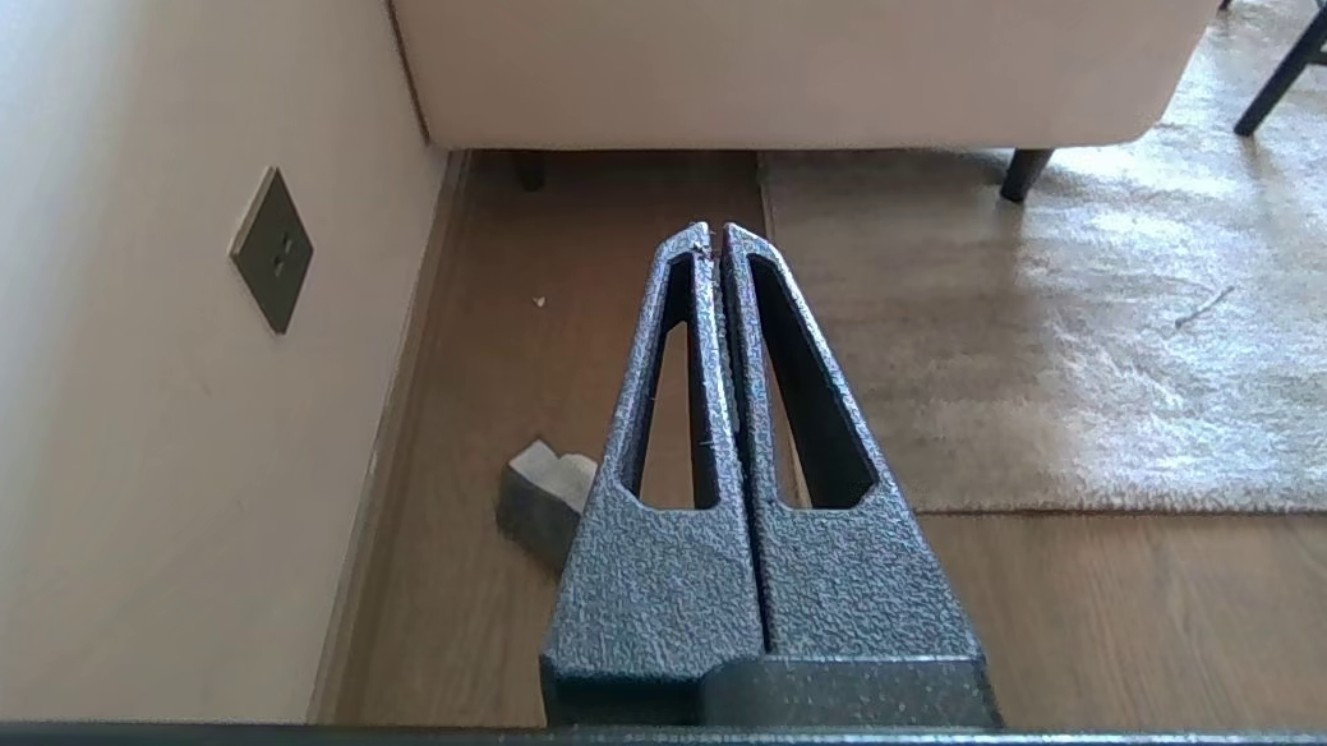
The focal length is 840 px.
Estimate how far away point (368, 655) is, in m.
0.72
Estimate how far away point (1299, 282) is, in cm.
100.5
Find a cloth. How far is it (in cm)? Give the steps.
Location: (545, 488)
Edge pixels: (522, 549), (556, 453)
Size in the image = sqrt((556 - 522)^2 + (549 - 453)^2) = 102 px
Actual size: about 10.3 cm
Distance = focal length * actual size / size in the image = 840 * 10.3 / 102 = 84.8 cm
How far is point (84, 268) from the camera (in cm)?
37.5
